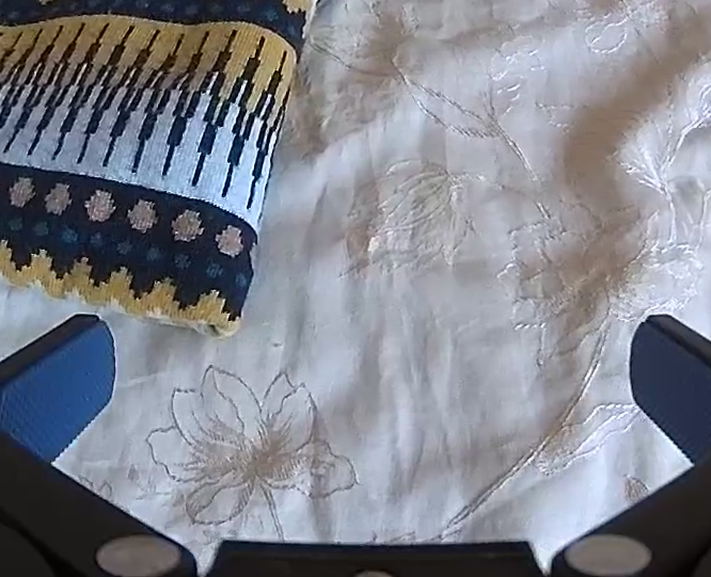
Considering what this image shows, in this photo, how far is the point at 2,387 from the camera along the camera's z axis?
0.099m

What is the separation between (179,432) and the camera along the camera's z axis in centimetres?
31.1

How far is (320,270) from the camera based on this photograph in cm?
33.4

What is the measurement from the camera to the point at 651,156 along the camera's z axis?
0.348 metres

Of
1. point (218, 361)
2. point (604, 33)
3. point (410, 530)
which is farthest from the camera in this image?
point (604, 33)

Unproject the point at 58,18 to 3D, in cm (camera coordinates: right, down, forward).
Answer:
(-14.4, -12.4, 34.6)

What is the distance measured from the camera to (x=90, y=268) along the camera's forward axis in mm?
302

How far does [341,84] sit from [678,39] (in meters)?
0.176

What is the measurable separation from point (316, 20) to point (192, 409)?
0.202 meters

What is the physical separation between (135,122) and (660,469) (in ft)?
0.825

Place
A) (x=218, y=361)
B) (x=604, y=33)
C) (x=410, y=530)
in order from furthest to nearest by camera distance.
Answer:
1. (x=604, y=33)
2. (x=218, y=361)
3. (x=410, y=530)

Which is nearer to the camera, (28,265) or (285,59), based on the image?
(28,265)

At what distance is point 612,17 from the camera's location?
0.382 meters

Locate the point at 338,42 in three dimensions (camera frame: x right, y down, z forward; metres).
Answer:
(-0.008, -0.121, 0.378)

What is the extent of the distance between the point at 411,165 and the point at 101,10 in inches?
6.39

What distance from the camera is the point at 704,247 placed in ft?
1.089

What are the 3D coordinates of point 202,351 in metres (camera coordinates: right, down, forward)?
(-0.063, 0.027, 0.324)

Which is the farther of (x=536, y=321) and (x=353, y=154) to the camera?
(x=353, y=154)

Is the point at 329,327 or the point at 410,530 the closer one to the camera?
the point at 410,530

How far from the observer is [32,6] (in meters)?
0.357

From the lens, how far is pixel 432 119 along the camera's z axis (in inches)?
14.26

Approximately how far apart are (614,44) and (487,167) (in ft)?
0.335

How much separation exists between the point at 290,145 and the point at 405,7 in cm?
9.8
